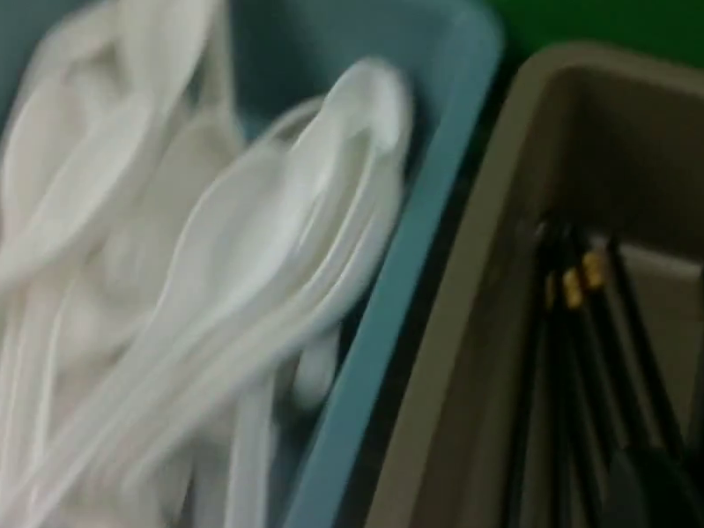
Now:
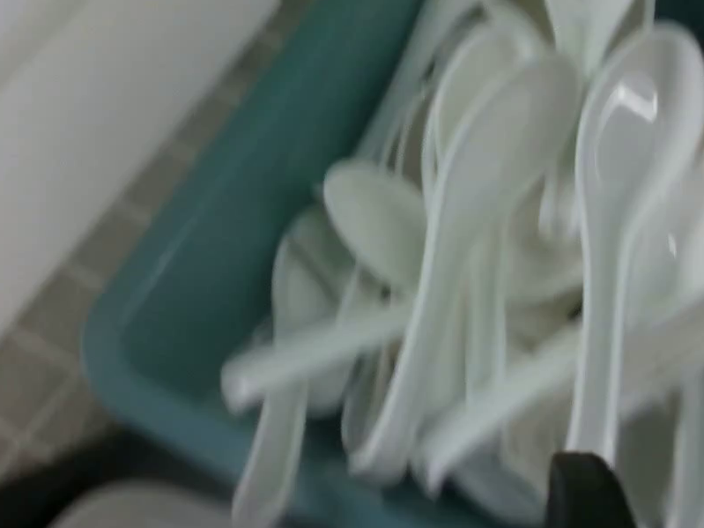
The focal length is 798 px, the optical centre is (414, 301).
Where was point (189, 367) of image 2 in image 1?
out of view
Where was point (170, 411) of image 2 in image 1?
out of view
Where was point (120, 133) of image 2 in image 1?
out of view
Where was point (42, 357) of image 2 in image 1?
out of view
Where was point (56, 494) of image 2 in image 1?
out of view
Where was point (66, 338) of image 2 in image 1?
out of view
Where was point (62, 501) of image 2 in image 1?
out of view
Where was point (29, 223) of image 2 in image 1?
out of view
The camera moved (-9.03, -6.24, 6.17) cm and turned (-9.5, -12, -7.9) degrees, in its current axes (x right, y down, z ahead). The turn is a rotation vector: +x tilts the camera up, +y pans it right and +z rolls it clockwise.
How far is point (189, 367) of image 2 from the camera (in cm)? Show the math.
Match in image 1: out of view, so can't triangulate
Estimated depth ≈ 27.7 cm
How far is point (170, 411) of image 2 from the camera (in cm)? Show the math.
Match in image 1: out of view, so can't triangulate
Estimated depth ≈ 25.4 cm
